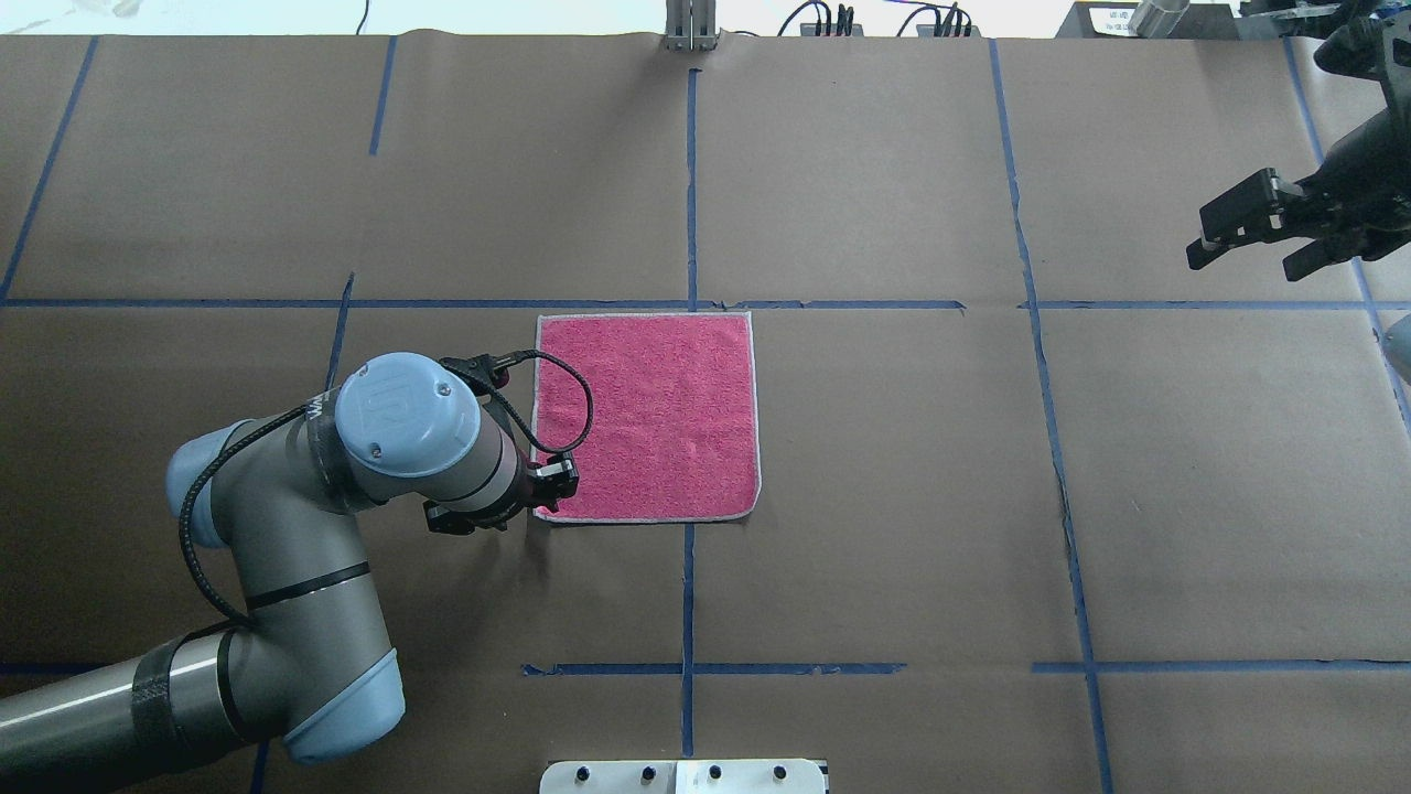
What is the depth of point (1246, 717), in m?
0.74
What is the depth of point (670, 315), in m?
0.89
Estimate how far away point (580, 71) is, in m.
1.02
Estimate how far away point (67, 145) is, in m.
0.97
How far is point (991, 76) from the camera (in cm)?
102.2
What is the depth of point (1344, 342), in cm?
88.6
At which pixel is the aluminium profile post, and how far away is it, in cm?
(691, 24), 99.2 cm
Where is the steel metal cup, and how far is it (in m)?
(1152, 19), 1.077 m
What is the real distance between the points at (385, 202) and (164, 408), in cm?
33.5
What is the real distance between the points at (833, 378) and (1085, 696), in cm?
40.2
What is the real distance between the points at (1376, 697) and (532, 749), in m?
0.82
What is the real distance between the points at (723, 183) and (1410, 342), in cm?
68.4
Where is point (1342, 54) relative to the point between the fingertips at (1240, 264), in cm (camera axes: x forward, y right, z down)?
-12.2, -1.6, -11.9
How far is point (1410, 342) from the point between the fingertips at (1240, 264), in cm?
21.5
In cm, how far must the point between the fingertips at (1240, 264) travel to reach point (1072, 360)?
24.7
